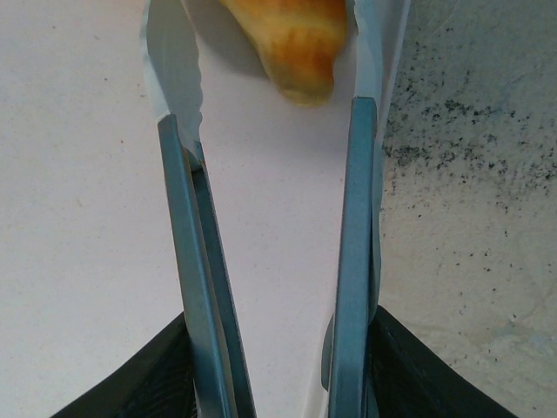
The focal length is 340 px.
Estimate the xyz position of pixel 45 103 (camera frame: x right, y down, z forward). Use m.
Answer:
(-0.120, -0.054, 0.174)

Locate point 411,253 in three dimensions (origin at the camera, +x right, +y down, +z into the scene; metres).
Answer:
(0.071, 0.025, 0.183)

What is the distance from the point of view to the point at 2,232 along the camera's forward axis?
179 mm

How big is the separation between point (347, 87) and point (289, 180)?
0.056 meters

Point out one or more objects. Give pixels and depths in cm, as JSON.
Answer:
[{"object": "croissant", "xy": [291, 36], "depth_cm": 14.4}, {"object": "tray", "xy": [79, 173], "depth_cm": 17.7}]

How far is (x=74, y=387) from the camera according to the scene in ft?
0.610

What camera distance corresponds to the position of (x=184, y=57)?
12.2 centimetres

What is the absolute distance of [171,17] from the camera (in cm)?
12.6

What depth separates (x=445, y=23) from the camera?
17.4 centimetres

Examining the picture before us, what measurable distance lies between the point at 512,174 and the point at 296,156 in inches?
4.54

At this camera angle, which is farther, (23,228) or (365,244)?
(23,228)

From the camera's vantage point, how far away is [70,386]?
0.186 metres

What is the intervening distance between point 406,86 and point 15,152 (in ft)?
0.679

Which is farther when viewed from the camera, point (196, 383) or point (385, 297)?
point (385, 297)

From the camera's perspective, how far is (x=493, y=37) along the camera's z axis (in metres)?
0.174

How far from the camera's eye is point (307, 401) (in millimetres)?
186

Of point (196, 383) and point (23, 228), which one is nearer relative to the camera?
point (196, 383)

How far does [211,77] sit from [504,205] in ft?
0.552
